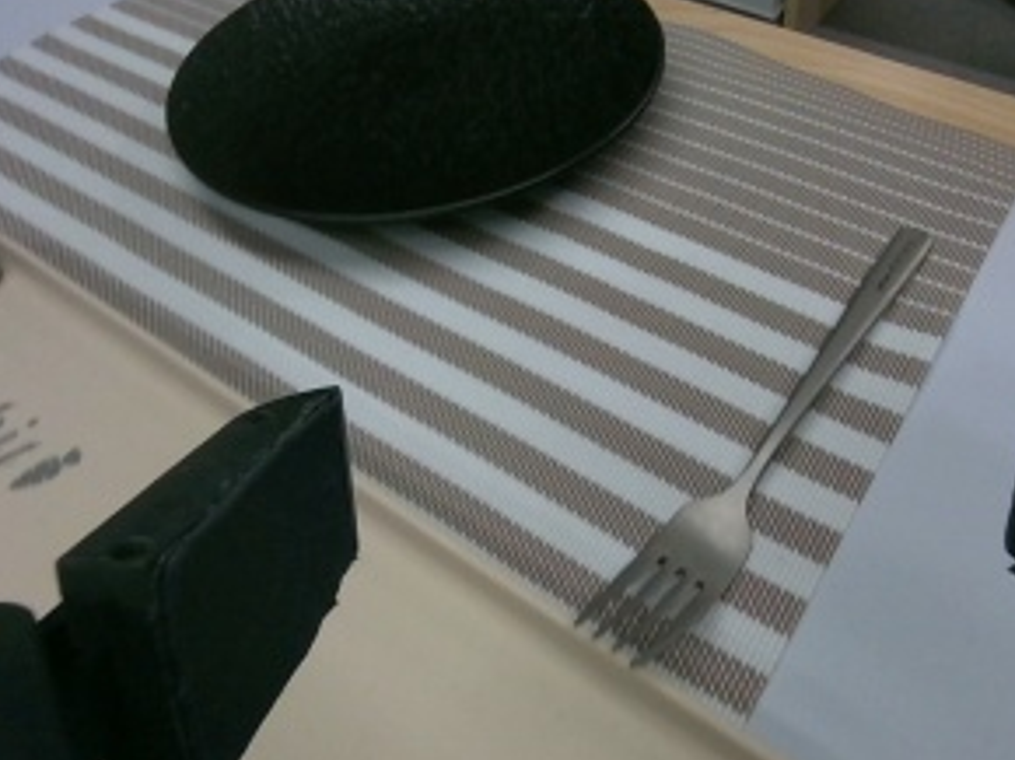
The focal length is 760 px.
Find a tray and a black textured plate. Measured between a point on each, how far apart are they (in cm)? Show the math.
Tray: at (453, 691), depth ≈ 18.4 cm
Black textured plate: at (428, 75), depth ≈ 33.6 cm
Difference across the image ≈ 21.3 cm
Depth difference = 33.6 - 18.4 = 15.2 cm
Straight-line distance = sqrt(difference across the image^2 + depth difference^2) = sqrt(21.3^2 + 15.2^2) = 26.2 cm
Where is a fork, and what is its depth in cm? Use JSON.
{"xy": [680, 572], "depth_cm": 20.3}
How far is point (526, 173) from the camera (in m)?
0.276
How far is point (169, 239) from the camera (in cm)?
28.8
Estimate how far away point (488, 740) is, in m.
0.178
